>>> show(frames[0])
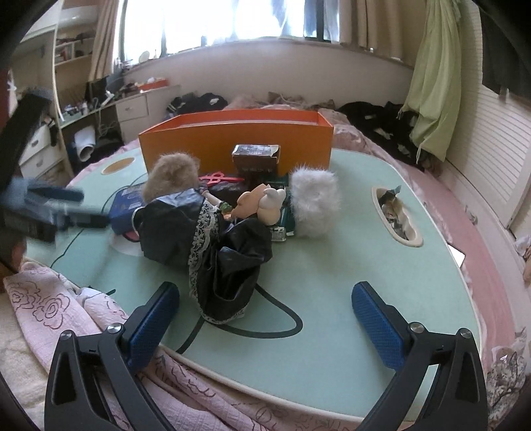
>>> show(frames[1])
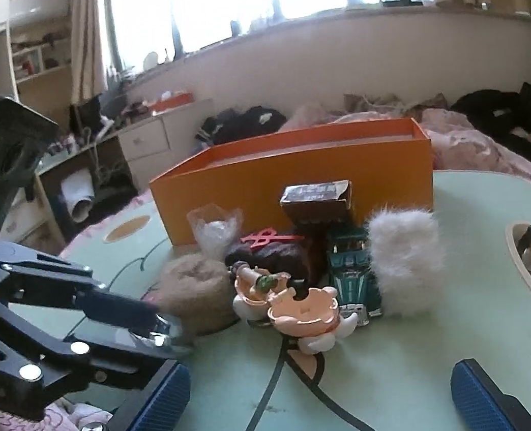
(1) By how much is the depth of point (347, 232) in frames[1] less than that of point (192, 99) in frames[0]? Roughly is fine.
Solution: 42 inches
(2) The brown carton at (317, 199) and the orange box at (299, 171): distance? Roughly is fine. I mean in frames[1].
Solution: 2 inches
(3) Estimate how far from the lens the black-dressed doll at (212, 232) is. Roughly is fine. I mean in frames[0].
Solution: 4 inches
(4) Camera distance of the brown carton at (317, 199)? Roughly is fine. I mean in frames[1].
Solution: 7 inches
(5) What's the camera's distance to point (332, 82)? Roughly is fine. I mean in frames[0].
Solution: 42 inches
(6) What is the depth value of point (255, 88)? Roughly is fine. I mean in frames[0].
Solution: 47 inches
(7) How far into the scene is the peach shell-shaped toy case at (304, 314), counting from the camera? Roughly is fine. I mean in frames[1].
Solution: 5 inches
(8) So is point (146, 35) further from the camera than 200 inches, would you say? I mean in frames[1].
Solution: no
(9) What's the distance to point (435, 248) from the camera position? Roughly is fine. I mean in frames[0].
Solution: 6 inches
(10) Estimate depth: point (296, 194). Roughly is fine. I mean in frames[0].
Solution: 6 inches
